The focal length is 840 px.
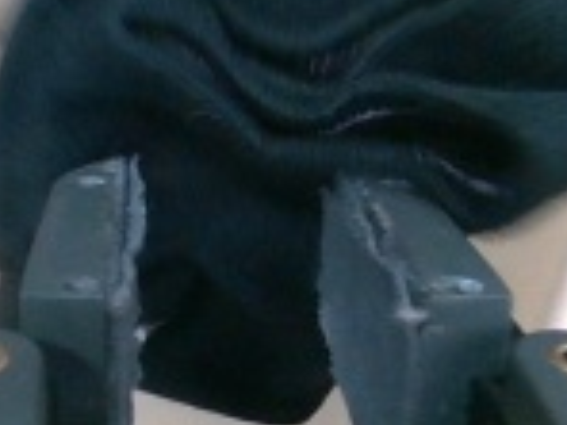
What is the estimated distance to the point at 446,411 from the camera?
0.08m

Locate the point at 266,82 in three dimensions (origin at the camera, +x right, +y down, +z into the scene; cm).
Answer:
(-0.2, -1.6, 10.1)

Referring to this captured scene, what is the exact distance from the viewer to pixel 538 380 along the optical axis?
0.07 meters

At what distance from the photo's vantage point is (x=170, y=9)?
0.10 m

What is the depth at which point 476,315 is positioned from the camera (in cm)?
7.6

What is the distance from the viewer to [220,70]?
10.2cm

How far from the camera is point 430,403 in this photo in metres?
0.08

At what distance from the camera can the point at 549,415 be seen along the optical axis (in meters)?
0.07

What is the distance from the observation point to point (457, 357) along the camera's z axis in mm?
77

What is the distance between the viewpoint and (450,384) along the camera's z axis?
0.254ft
